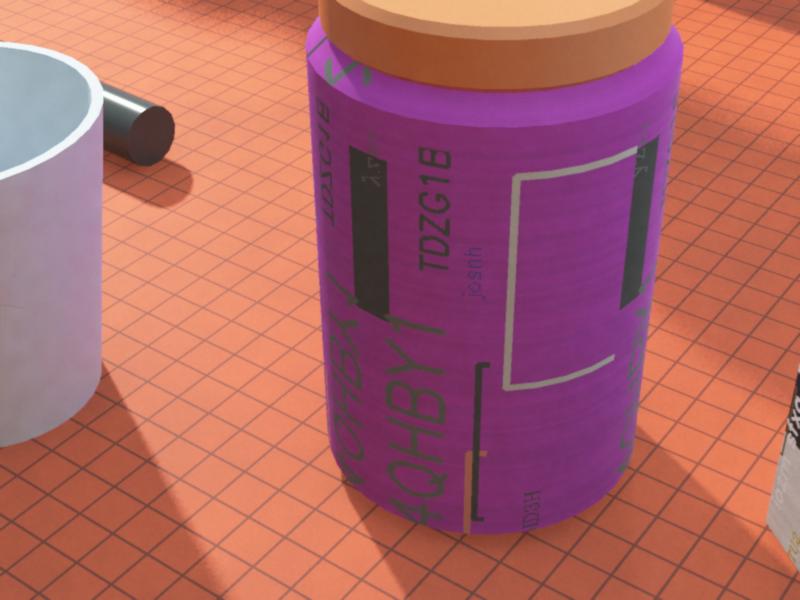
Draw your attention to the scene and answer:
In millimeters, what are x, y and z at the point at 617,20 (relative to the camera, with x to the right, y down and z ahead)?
(45, -58, 267)

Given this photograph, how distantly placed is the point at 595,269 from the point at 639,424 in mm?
100

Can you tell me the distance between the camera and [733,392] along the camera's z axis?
394 mm

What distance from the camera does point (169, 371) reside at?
15.95 inches

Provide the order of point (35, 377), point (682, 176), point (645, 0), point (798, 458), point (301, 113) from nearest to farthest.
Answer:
point (645, 0) → point (798, 458) → point (35, 377) → point (682, 176) → point (301, 113)

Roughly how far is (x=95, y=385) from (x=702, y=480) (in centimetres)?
18.4

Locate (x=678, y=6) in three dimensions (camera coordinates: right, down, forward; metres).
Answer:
(0.138, -0.145, 0.636)

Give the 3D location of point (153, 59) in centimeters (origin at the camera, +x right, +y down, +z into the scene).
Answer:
(-11.3, -11.1, 59.2)

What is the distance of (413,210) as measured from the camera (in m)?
0.29

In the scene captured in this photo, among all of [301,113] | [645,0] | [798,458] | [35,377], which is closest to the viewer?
[645,0]

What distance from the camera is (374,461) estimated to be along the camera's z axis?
33.9cm

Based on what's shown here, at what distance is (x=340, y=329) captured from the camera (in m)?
0.33

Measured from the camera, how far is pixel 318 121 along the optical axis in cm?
29.9

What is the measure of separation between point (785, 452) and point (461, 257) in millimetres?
107

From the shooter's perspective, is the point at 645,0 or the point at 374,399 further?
the point at 374,399

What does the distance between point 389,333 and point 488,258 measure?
3.6 cm

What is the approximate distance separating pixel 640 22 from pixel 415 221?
0.06m

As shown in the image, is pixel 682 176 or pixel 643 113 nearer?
pixel 643 113

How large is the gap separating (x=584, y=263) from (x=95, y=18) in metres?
0.41

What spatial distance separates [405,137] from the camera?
10.86 inches

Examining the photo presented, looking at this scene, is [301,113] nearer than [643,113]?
No

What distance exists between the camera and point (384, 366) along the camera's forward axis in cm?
31.7

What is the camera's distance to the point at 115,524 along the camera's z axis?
13.82 inches
